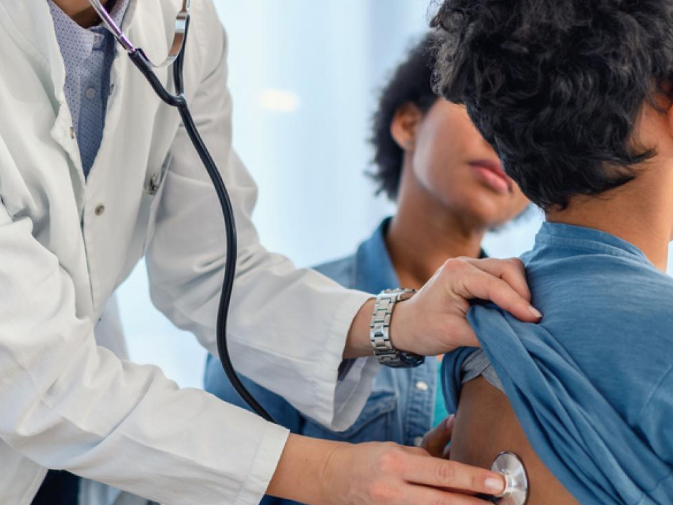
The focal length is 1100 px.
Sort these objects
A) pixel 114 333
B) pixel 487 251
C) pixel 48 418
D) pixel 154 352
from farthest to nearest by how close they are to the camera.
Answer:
1. pixel 154 352
2. pixel 487 251
3. pixel 114 333
4. pixel 48 418

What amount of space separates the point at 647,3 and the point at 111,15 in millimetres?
518

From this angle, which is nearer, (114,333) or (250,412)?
(250,412)

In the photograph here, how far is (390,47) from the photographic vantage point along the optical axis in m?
2.31

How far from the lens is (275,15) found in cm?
219

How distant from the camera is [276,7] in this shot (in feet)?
7.19

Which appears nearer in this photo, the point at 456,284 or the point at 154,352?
the point at 456,284

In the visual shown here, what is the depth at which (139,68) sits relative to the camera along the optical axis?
3.48 feet

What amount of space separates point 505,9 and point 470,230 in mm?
633

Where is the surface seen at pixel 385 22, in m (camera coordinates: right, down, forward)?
(0.10, -0.48, 2.30)

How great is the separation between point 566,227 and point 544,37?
18cm

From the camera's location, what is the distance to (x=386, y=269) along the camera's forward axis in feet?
5.12

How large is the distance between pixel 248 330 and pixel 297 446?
0.81 ft

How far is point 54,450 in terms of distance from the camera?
38.9 inches

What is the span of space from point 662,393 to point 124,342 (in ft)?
2.65

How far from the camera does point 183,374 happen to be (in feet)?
7.01

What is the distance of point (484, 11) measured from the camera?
3.32 feet

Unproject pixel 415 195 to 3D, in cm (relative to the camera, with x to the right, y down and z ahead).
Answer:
(12, -8, 162)

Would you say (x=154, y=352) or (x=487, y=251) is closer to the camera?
(x=487, y=251)

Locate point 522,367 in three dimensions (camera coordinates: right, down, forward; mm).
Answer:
(156, 97, 926)

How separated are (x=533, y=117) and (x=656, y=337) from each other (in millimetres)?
246

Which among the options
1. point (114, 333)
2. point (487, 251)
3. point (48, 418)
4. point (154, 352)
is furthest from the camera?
point (154, 352)

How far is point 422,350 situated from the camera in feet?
3.58
